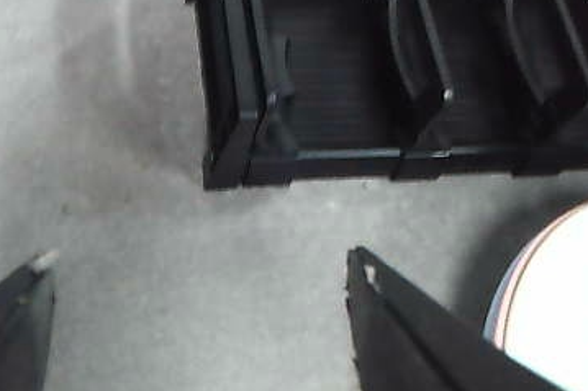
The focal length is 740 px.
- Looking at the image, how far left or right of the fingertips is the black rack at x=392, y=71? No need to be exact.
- 9cm to the right.
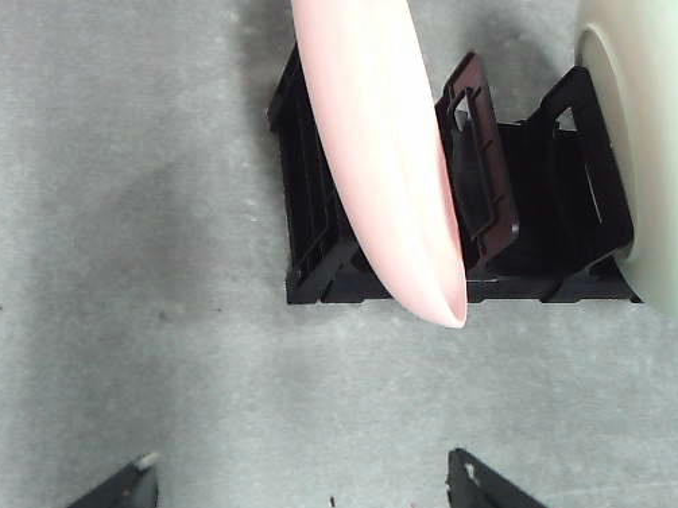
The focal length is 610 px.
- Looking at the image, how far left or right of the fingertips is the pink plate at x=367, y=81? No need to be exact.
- 2cm to the right.
